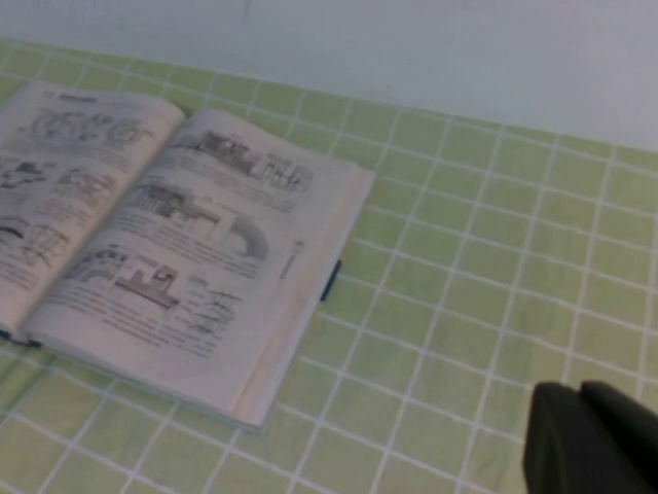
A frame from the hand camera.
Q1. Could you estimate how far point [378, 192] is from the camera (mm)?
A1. 558 mm

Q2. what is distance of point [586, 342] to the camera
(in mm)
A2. 463 mm

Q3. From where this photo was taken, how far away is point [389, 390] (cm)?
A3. 44.1 cm

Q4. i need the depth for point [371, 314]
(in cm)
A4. 48.0 cm

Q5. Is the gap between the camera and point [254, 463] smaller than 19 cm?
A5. no

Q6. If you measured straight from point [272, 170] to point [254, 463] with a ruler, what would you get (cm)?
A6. 26.0 cm

